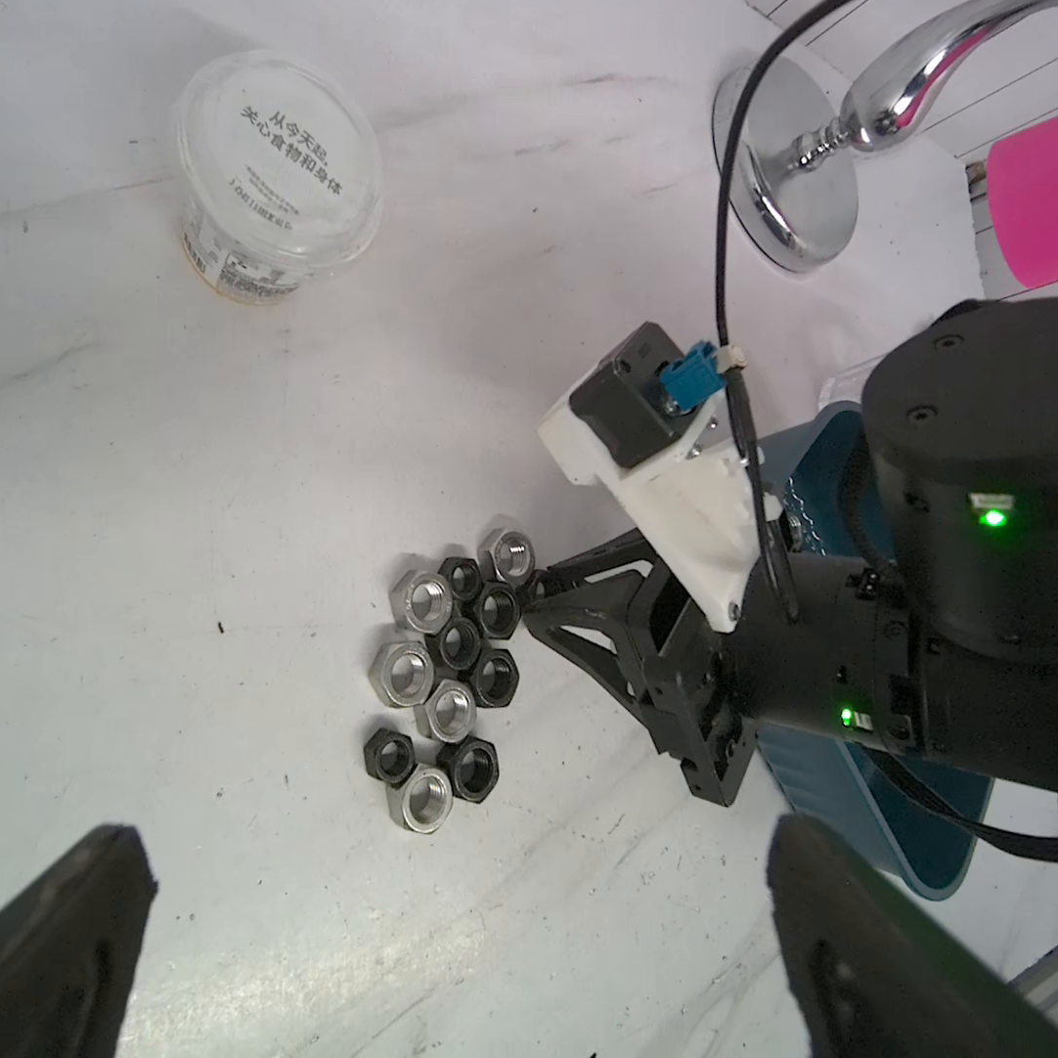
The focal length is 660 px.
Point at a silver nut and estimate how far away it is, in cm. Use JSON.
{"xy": [402, 664], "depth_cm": 27.8}
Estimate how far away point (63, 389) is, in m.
0.23
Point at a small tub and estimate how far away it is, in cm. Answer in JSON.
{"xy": [279, 147], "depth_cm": 22.0}
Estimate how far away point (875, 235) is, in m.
0.57
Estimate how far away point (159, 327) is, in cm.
24.7
